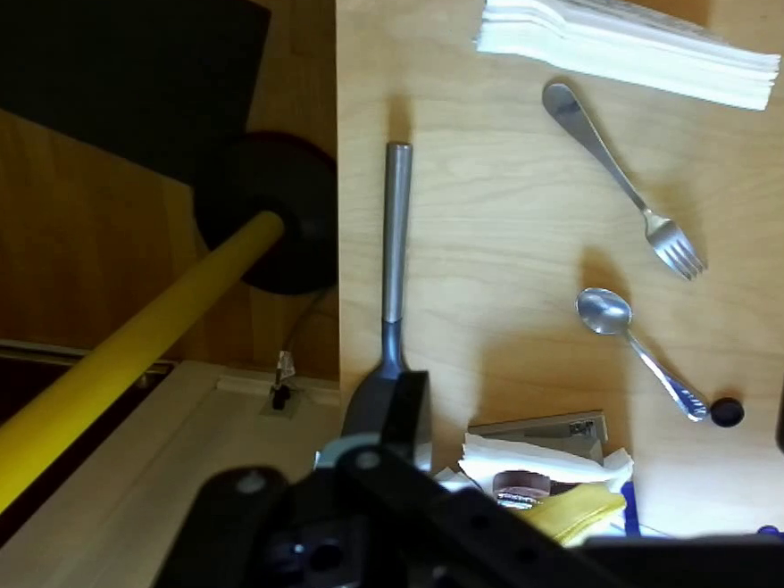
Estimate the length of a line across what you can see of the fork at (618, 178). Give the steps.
Real size ≈ 21.1 cm
Edges: (545, 86), (696, 276)
Size in the image = sqrt((696 - 545)^2 + (276 - 86)^2) = 243 px
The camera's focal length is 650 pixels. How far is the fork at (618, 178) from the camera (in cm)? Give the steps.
Distance = focal length * real size / size in the image = 650 * 21.1 / 243 = 56.4 cm
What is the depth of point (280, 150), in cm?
130.9
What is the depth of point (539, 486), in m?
0.634
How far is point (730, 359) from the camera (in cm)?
62.5
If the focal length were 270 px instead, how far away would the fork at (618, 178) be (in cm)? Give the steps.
Distance = focal length * real size / size in the image = 270 * 21.1 / 243 = 23.4 cm
